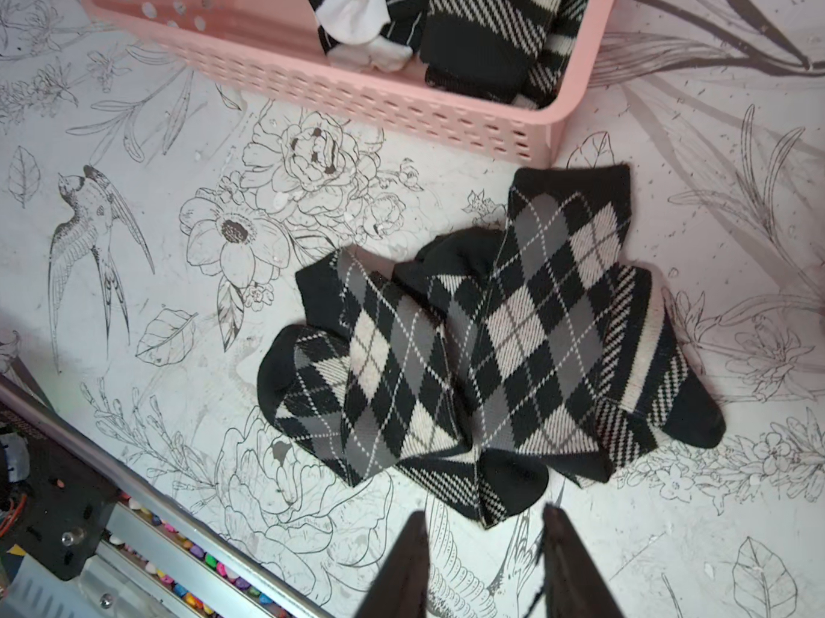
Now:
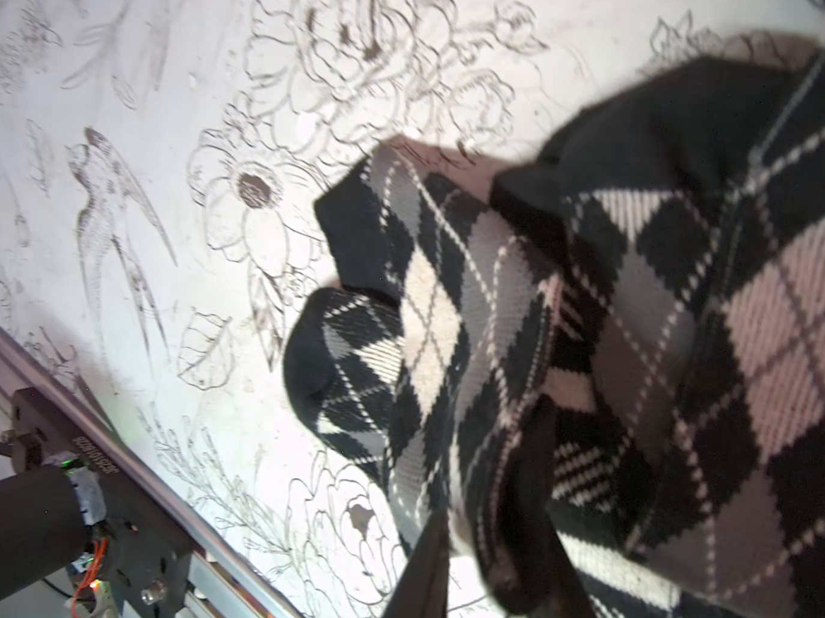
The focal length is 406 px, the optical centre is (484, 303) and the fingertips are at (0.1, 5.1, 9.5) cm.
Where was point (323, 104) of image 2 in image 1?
[294, 190]
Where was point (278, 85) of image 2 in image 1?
[265, 173]
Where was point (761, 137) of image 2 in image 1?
[495, 257]
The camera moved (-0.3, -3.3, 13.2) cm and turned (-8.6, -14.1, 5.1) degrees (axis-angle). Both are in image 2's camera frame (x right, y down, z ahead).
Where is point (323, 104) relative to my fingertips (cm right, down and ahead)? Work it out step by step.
In image 1: (294, 190)
Lens distortion: small
Without the rotation = (294, 190) rotated by (8.6, 14.1, -5.1) degrees = (388, 146)
Parallax in x = 388 - 323 = 65 px
Pixels from centre = 388 - 484 = -96 px
Depth = (focal length * move right - pixels from centre * move ahead) / parallax = (406 * (-0.3) - (-96) * 13.2) / 65 = (-121.8 - (-1267.2)) / 65 = 1145.4 / 65 = 17.6 cm
Right of the camera: about -7.0 cm
Down from the camera: about -8.1 cm
From the fingertips = (right, down, depth) - fingertips = (-7.0, -8.1, 17.6) - (0.1, 5.1, 9.5) = (-7.1, -13.2, 8.1) cm
If I closed now, would that point be between the fingertips? no
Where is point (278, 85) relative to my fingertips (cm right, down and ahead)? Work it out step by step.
In image 1: (265, 173)
Lens distortion: small
Without the rotation = (265, 173) rotated by (8.6, 14.1, -5.1) degrees = (360, 134)
Parallax in x = 360 - 278 = 82 px
Pixels from centre = 360 - 484 = -124 px
Depth = (focal length * move right - pixels from centre * move ahead) / parallax = (406 * (-0.3) - (-124) * 13.2) / 82 = (-121.8 - (-1636.8)) / 82 = 1515 / 82 = 18.5 cm
Right of the camera: about -9.4 cm
Down from the camera: about -9.3 cm
From the fingertips = (right, down, depth) - fingertips = (-9.4, -9.3, 18.5) - (0.1, 5.1, 9.5) = (-9.5, -14.4, 9.0) cm
If I closed now, would that point be between the fingertips? no
